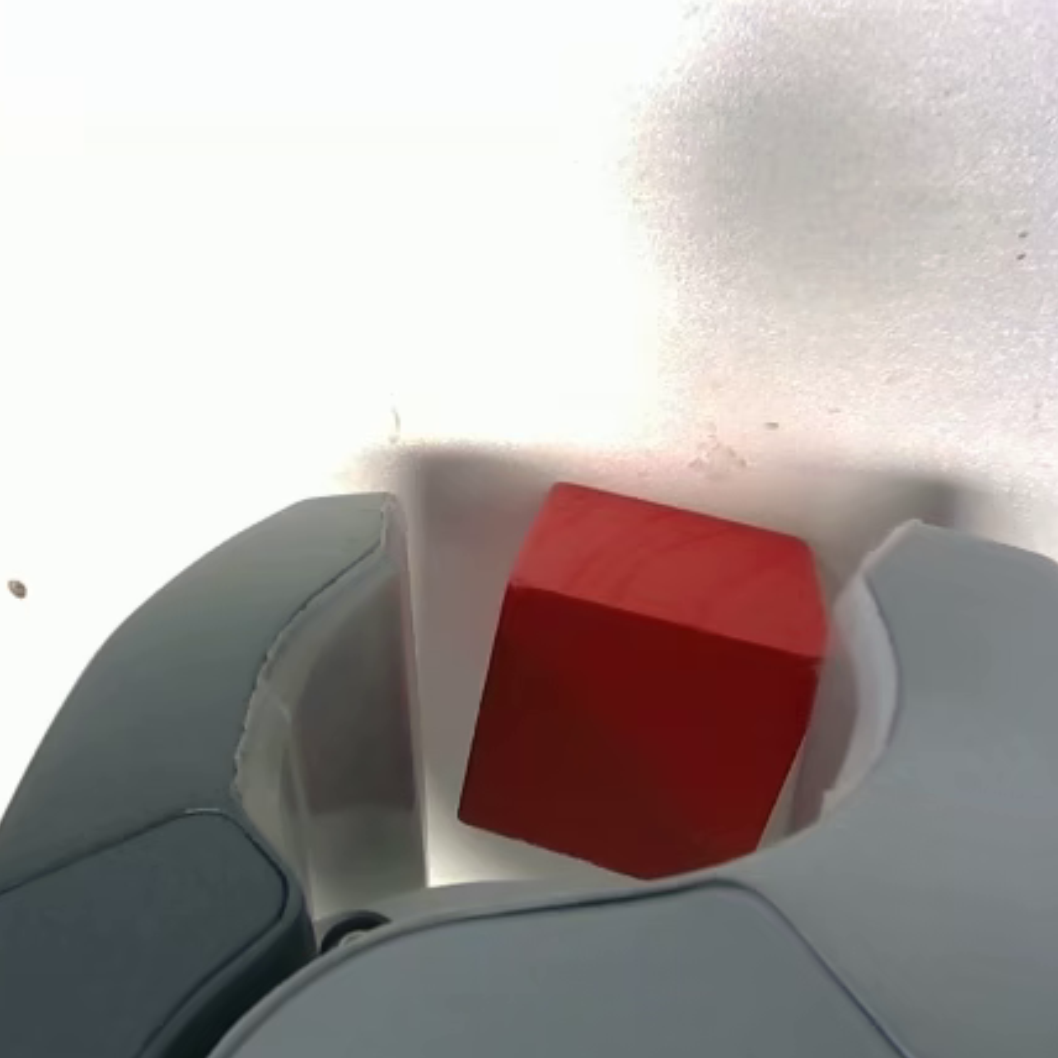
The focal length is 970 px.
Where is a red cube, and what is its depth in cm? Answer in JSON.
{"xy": [648, 678], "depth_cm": 11.6}
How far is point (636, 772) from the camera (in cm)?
12.2
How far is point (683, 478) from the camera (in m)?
0.145
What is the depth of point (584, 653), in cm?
11.8
